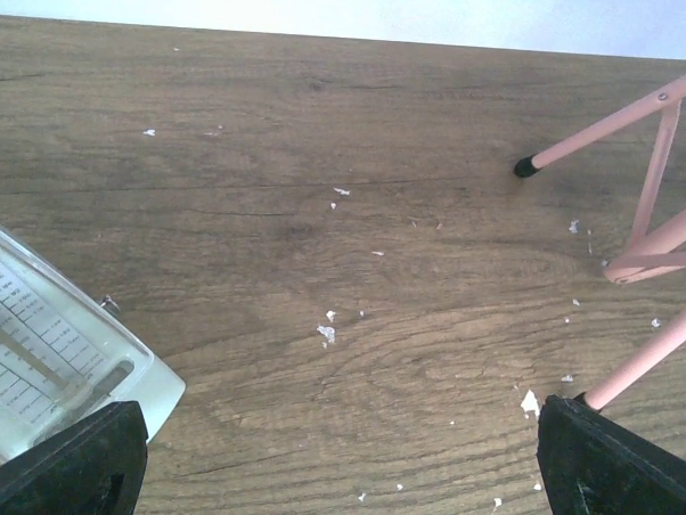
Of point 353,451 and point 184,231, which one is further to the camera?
point 184,231

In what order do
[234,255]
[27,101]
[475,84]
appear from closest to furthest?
[234,255], [27,101], [475,84]

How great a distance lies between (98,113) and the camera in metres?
0.410

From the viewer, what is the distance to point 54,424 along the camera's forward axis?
20.7cm

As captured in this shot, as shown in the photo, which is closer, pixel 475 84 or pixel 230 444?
pixel 230 444

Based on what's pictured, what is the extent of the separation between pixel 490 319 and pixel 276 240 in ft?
0.623

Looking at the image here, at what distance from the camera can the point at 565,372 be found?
35.8 cm

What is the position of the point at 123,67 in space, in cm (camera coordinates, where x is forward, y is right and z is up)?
(44.7, -22.1, 19.1)

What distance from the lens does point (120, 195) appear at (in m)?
0.368

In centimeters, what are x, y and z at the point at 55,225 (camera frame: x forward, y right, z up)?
(34.4, -22.5, 2.5)

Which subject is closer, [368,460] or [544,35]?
[368,460]

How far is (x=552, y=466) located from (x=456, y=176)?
389mm

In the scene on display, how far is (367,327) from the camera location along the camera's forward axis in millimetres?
347

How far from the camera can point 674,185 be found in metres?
0.507

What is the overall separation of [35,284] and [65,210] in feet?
0.724

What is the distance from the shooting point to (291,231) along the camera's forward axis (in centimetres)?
38.0

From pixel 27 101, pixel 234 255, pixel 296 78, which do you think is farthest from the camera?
pixel 296 78

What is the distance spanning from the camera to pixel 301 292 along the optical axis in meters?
0.352

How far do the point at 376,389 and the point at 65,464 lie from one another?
27.1cm

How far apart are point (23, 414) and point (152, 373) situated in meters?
0.070

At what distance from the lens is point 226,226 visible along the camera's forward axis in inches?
14.63

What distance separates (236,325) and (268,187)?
0.135m

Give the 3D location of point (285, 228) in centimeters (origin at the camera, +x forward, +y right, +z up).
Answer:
(38.1, -4.9, 2.5)
